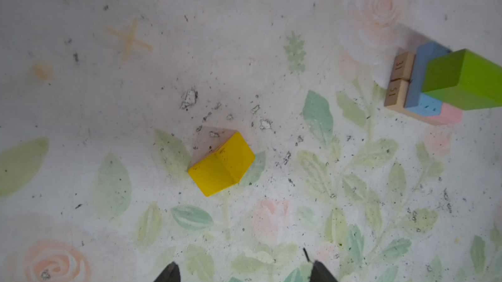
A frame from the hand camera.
<question>Relative to the gripper, which way, left or right in the camera view, is the long light blue wood brick near (418, 78)'s sideways misalignment?</question>
<answer>right</answer>
<question>If this photo were flipped horizontally, which side of the long light blue wood brick near (418, 78) would the roof near (221, 164) appear on, right or left?</question>
<answer>right</answer>
<question>If this photo is mirrored horizontally, which side of the bright green wood brick near (467, 79) will the roof near (221, 164) be on, right or left?</question>
<answer>right</answer>
<question>If this photo were rotated 180 degrees, which would then sit nearer the top edge, the long light blue wood brick near (418, 78) or the roof near (221, 164)?</question>
<answer>the roof</answer>
